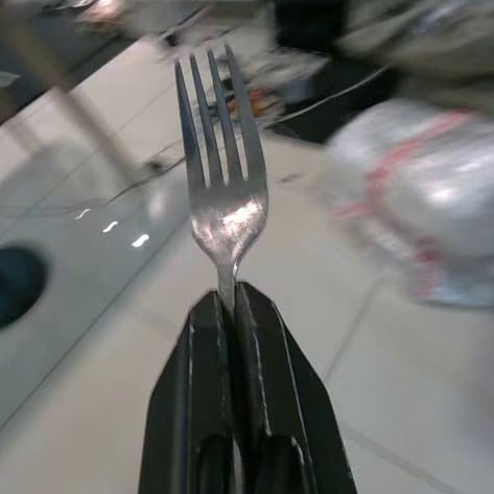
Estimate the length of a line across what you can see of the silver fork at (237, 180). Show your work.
Physical span ≈ 2.3 cm
Edges: (188, 186), (265, 177)
Apparent span = √((265 - 188)² + (186 - 177)²) = 78 px
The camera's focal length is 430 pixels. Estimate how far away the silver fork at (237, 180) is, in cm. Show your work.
Depth = focal length · physical span / apparent span = 430 · 2.3 / 78 = 12.7 cm
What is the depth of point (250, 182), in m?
0.12
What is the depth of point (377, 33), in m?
0.90
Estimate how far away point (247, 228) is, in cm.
11.5
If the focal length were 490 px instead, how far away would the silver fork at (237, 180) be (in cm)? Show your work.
Depth = focal length · physical span / apparent span = 490 · 2.3 / 78 = 14.4 cm
